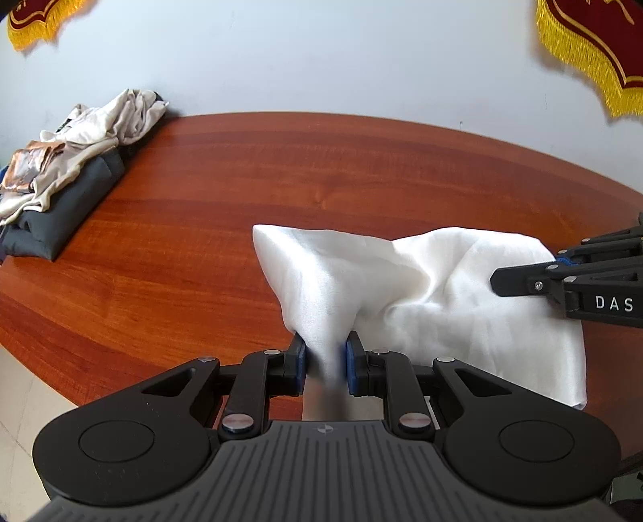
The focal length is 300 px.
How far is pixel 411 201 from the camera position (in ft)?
1.48

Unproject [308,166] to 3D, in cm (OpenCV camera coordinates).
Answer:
(-4.0, -17.5, 50.8)

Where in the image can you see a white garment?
(434, 289)

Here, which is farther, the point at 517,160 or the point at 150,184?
the point at 517,160

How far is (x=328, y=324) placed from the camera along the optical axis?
143 millimetres

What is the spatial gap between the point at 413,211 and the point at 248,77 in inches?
19.97

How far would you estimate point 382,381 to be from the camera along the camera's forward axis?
0.10 meters

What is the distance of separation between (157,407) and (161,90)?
86.2 centimetres

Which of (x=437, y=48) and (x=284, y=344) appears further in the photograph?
(x=437, y=48)

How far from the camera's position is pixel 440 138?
589 millimetres

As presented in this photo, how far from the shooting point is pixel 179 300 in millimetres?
335

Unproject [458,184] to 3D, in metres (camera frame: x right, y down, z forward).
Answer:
(0.222, -0.144, 0.485)

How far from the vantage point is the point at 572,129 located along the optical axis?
52.6 centimetres

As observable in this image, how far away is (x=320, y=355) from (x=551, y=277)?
132mm

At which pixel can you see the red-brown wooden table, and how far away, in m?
(281,181), 0.479 m

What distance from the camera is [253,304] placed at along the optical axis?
336mm

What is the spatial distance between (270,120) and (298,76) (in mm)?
123

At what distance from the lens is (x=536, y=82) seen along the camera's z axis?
1.556 feet
